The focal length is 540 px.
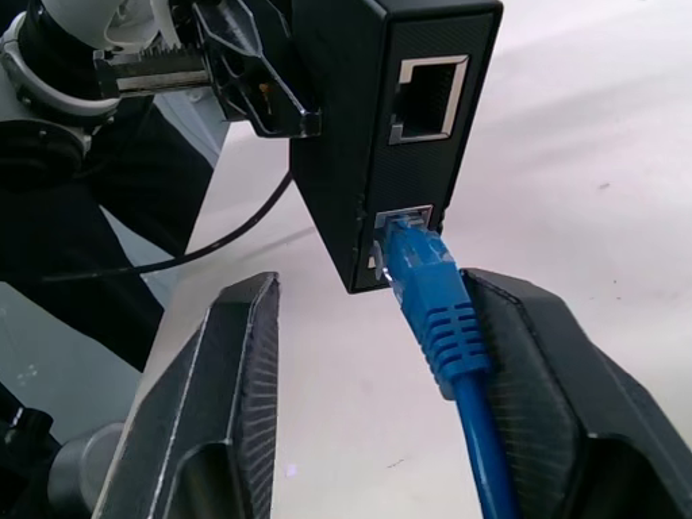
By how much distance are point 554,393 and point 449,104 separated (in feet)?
0.18

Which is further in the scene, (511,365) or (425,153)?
(425,153)

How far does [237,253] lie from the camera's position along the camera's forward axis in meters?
0.33

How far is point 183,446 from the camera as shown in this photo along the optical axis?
5.7 cm

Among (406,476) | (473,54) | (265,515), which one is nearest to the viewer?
(265,515)

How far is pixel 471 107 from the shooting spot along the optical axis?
0.325ft

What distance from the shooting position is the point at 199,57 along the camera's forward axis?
173 mm

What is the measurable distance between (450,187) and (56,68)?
0.23m

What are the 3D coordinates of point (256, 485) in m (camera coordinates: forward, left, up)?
(0.064, 0.011, -0.028)

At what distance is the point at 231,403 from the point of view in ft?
0.20

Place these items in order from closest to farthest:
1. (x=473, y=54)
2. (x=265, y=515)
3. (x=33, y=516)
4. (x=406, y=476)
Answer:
(x=265, y=515) → (x=473, y=54) → (x=406, y=476) → (x=33, y=516)

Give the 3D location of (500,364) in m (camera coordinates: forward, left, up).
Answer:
(0.076, -0.022, -0.015)

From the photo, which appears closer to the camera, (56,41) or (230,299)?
(230,299)

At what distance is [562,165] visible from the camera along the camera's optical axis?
28.4 cm

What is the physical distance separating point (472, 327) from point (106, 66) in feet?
0.50

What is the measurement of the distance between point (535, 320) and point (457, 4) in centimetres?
5.2

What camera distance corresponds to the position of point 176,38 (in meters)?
0.17

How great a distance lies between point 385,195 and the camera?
107mm

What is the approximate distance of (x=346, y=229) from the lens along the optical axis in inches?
4.65

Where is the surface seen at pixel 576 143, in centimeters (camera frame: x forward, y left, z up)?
(29.2, -12.4, 6.2)

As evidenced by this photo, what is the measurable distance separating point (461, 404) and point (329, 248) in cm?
6.2

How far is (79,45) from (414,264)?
0.747 ft
